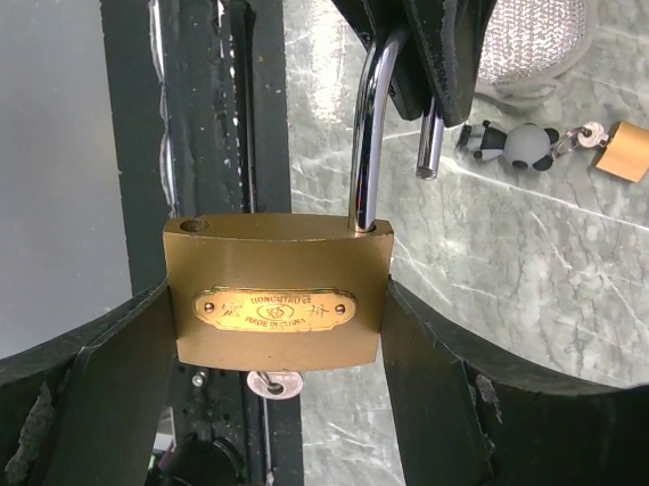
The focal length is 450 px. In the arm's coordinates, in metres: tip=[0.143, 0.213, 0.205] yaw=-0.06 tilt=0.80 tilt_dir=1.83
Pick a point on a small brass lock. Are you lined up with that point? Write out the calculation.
Small brass lock: at (625, 149)
Spot straight below the gripper: (277, 292)
Gap right in the image ≈ 0.156 m
Gap up in the image ≈ 0.055 m
Image right, in the arm's axes = (cos(yaw), sin(yaw)) = (cos(-0.06), sin(-0.06)) = (0.998, -0.060)
Image up, in the arm's axes = (-sin(yaw), cos(yaw)) = (0.060, 0.998)
Move = gap right × image right + gap up × image up = 0.156 × (0.998, -0.060) + 0.055 × (0.060, 0.998) = (0.159, 0.046) m
New position = tip + move = (0.143, 0.213) + (0.159, 0.046) = (0.302, 0.259) m
Distance to move = √(0.159² + 0.046²) = 0.166 m
Lined up (within 0.02 m)? 0.166 ≥ 0.02, so no
